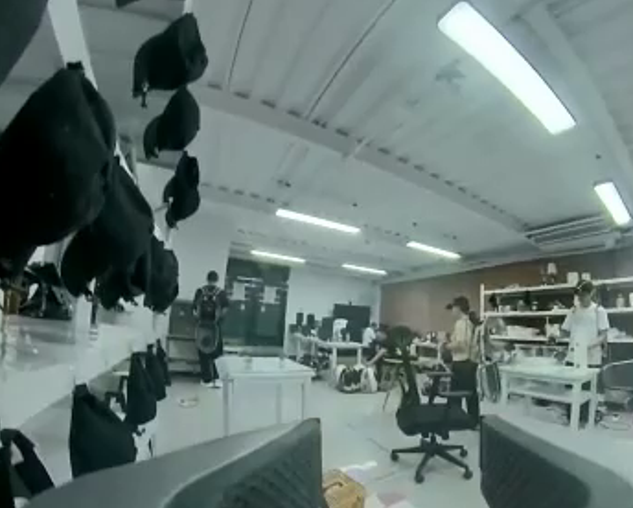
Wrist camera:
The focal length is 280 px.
Operator: How far does the spot at pixel x=197, y=398 lie from the point of view of this shot? Measure in meters. Round it. Just the number.
Robot: 3.3
Operator: The spot at pixel x=205, y=240 vs the spot at pixel x=339, y=197, which is nearer the lens?
Robot: spot at pixel x=339, y=197
Operator: Could you check if the spot at pixel x=506, y=188 is closer to the camera than 6 m? (yes/no)
Robot: yes
